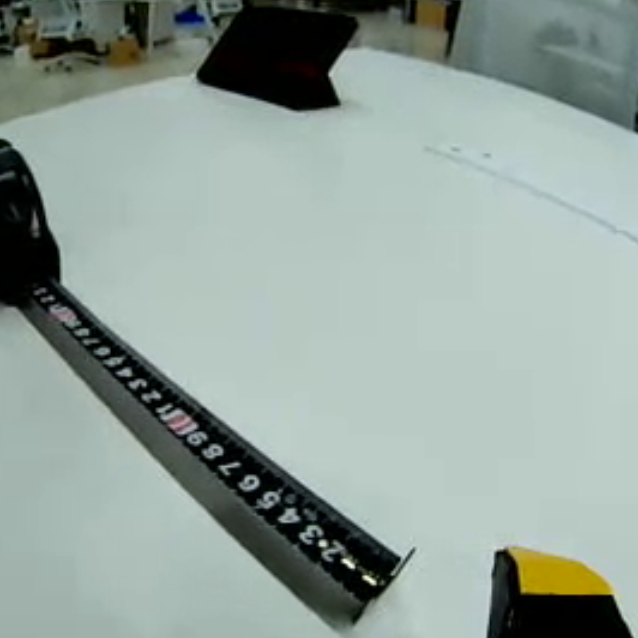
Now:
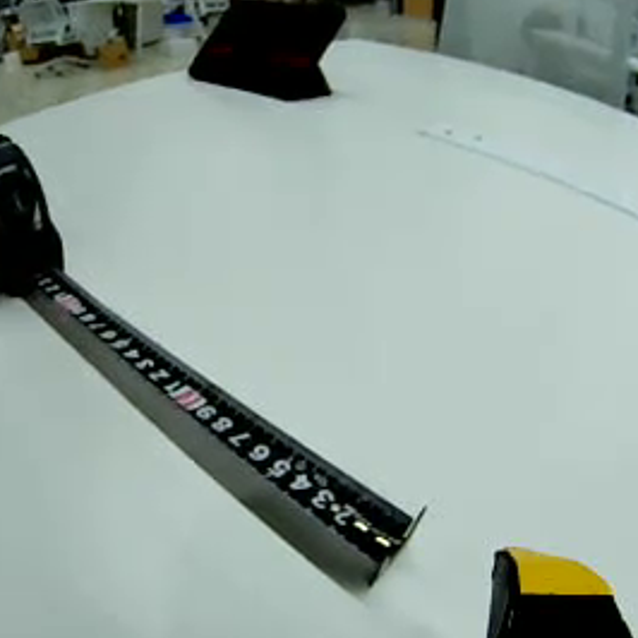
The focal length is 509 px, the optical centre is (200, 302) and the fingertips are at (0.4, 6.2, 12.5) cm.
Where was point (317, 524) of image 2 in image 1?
[304, 560]
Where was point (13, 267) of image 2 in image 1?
[8, 275]
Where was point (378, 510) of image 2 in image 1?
[366, 548]
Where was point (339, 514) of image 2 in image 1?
[326, 550]
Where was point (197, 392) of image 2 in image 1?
[189, 416]
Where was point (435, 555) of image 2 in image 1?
[423, 592]
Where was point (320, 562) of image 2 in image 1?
[306, 597]
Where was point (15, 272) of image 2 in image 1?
[10, 280]
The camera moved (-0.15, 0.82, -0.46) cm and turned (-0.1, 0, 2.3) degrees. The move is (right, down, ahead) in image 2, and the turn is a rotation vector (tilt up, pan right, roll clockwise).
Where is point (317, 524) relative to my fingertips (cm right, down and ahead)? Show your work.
Match in image 1: (304, 560)
Lens distortion: too large to triangulate
Depth by eye ~ 15.0 cm
Right of the camera ~ 3.8 cm
Down from the camera ~ 7.1 cm
Offset = (right, down, depth) - fingertips = (3.8, 7.1, 15.0) - (0.4, 6.2, 12.5) = (3.4, 0.9, 2.5) cm
Would the fingertips close on that exact spot? no
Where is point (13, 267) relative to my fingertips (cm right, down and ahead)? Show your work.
Match in image 1: (8, 275)
Lens distortion: small
Corrected for the turn = (8, 275) rotated by (0.1, 0, -2.3) degrees = (7, 282)
Disparity in y = 282 - 267 = 15 px
Pixels from centre = 282 - 302 = -20 px
Depth = (focal length * move down - pixels from centre * move ahead) / disparity = (509 * 0.82 - (-20) * (-0.46)) / 15 = (417.38 - 9.2) / 15 = 408.18 / 15 = 27.2 cm
Right of the camera ~ -10.5 cm
Down from the camera ~ -2.0 cm
Offset = (right, down, depth) - fingertips = (-10.5, -2.0, 27.2) - (0.4, 6.2, 12.5) = (-10.9, -8.2, 14.7) cm
Would the fingertips close on that exact spot? no
